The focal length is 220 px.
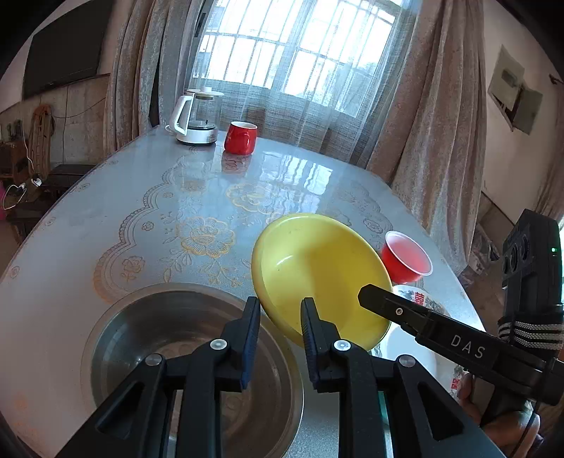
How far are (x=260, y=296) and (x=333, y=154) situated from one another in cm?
113.8

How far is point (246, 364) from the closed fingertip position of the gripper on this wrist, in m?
0.06

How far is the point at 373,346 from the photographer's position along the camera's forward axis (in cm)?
13.2

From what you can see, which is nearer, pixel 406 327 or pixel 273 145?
pixel 406 327

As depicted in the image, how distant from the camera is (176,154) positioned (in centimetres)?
49.3

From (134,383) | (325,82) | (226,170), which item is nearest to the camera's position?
(134,383)

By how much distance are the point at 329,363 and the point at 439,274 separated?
52.4 cm

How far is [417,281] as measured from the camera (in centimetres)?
38.2

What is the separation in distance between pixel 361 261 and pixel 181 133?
1.943 ft

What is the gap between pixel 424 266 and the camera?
13.76 inches

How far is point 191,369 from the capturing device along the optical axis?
0.203 ft

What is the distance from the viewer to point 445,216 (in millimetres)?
1015

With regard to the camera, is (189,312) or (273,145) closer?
(189,312)

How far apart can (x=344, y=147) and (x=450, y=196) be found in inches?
27.38

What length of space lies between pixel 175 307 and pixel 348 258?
163mm

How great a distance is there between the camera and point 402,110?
2.539 feet

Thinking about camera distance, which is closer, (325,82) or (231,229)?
(231,229)

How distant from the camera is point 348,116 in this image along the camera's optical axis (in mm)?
969

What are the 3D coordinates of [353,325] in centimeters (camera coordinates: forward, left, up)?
(16.2, -6.0, -6.5)

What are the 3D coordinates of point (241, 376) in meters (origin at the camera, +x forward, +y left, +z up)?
(0.066, 0.014, -0.046)

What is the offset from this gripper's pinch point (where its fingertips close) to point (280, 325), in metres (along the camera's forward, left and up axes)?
(-0.014, 0.000, -0.010)

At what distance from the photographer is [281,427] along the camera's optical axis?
117 mm

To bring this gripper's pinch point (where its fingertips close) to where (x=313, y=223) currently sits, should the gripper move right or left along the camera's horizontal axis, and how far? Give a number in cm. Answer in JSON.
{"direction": "right", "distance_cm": 2.7}

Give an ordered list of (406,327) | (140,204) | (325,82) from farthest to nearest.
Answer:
(325,82)
(140,204)
(406,327)

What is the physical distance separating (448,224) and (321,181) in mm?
1022

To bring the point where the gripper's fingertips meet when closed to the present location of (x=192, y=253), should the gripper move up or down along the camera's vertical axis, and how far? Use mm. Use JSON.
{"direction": "up", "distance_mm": 24}

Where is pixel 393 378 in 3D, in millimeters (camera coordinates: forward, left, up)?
(62, -42, -50)
